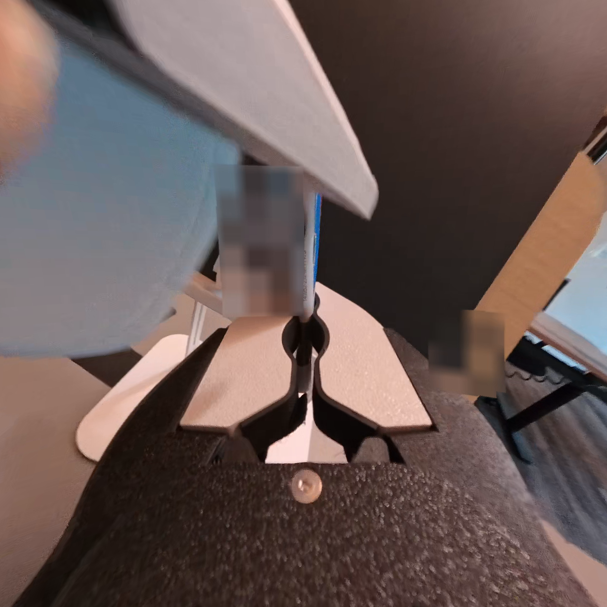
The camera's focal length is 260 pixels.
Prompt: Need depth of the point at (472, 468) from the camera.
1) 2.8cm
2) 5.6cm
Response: 2) 5.6cm

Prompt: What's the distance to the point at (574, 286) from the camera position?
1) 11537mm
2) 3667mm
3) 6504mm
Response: 2) 3667mm

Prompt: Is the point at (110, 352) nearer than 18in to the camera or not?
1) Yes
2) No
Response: 1) Yes

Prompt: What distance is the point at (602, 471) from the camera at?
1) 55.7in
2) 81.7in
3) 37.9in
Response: 2) 81.7in

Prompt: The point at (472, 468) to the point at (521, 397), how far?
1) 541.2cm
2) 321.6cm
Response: 2) 321.6cm

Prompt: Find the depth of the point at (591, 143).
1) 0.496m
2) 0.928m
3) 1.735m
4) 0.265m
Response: 2) 0.928m

